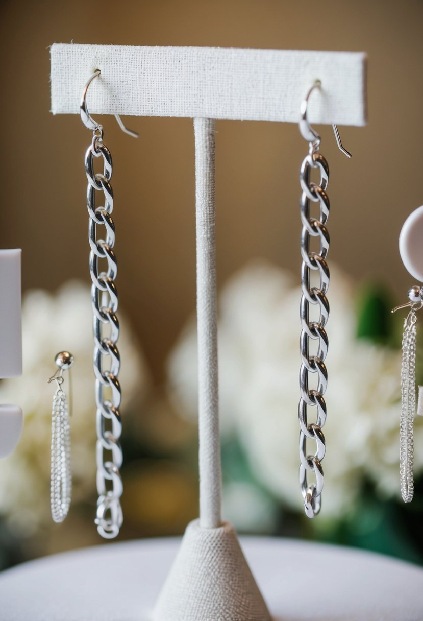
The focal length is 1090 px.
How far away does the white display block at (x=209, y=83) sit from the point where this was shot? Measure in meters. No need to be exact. Roughly 0.19 m.
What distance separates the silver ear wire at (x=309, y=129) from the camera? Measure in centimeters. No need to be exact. Roughly 19 cm.
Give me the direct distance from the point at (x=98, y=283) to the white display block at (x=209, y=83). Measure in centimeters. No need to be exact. Roughly 4 cm.
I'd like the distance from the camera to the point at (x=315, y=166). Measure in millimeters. Roughly 187 mm.
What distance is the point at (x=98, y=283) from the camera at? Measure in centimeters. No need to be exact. Roughly 20 cm.
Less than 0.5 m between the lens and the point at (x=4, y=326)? Yes.
